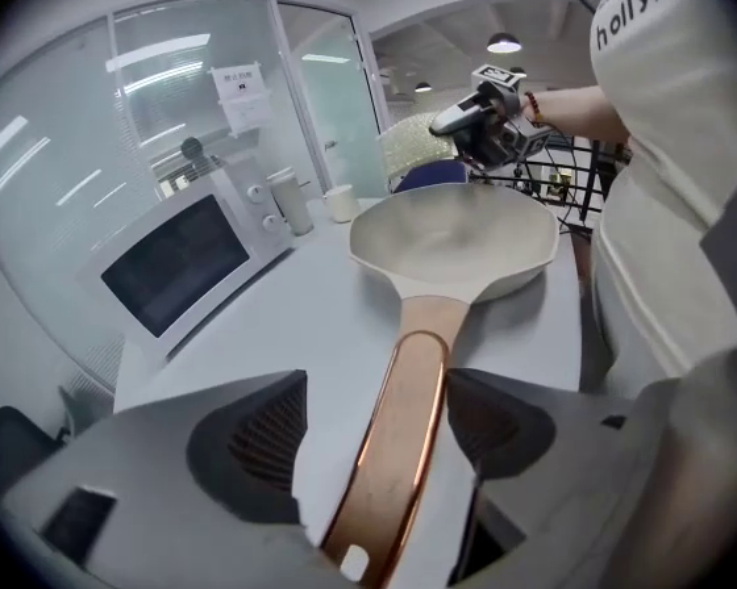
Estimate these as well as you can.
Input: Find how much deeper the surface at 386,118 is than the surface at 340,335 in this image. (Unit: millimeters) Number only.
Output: 1356
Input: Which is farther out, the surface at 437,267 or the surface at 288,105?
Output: surface at 288,105
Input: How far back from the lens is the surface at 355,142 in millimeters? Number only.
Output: 1577
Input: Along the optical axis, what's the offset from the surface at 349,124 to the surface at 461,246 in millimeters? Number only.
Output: -1107
